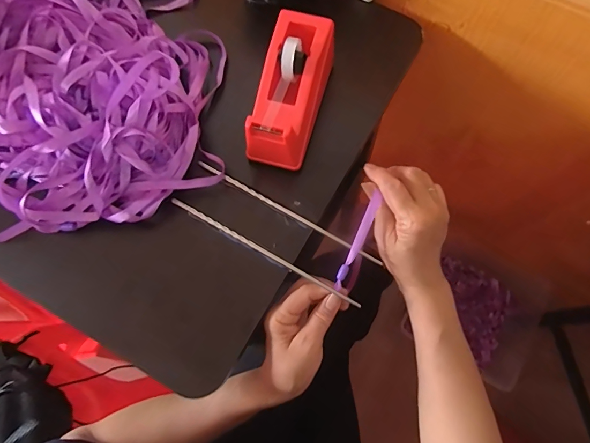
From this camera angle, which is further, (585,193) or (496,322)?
(496,322)

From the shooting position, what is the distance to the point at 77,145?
1.252 ft

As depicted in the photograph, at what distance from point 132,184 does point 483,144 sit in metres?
0.559

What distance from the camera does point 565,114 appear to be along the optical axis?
505mm

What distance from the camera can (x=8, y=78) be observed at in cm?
42.0

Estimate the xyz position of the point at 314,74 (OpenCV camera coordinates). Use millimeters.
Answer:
(21, -146, 384)

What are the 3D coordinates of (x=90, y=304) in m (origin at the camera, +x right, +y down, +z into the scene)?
(-0.221, 0.091, 0.438)

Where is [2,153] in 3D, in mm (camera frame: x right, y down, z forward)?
(-303, -71, 425)

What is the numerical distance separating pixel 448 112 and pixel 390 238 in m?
0.341

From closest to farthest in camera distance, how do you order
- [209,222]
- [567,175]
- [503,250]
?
[209,222]
[567,175]
[503,250]

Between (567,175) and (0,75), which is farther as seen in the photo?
(567,175)

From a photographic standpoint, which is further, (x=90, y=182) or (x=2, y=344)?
(x=2, y=344)

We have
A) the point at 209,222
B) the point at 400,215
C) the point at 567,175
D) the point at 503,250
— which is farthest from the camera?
the point at 503,250

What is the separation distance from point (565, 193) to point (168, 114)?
67.6 centimetres

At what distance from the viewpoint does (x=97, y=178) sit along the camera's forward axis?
0.395 m

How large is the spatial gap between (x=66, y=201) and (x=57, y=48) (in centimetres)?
16.6

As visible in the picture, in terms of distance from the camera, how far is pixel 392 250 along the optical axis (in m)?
0.385

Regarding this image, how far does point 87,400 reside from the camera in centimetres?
65.1

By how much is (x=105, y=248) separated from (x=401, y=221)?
0.321 m

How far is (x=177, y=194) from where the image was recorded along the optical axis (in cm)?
42.8

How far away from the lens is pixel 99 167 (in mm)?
391

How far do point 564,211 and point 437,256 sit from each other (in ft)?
1.663

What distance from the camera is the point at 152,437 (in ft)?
1.325
